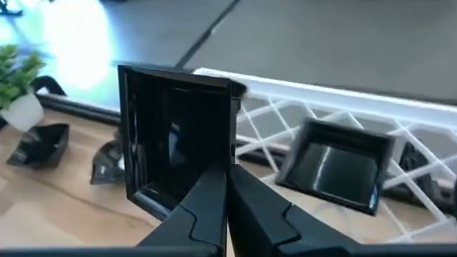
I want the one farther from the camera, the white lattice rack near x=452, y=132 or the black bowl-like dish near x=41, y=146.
the black bowl-like dish
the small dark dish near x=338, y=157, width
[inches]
about 2.4 in
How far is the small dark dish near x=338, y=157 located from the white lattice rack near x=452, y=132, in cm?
about 8.7 cm
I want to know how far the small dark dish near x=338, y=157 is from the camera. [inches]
about 8.6 in
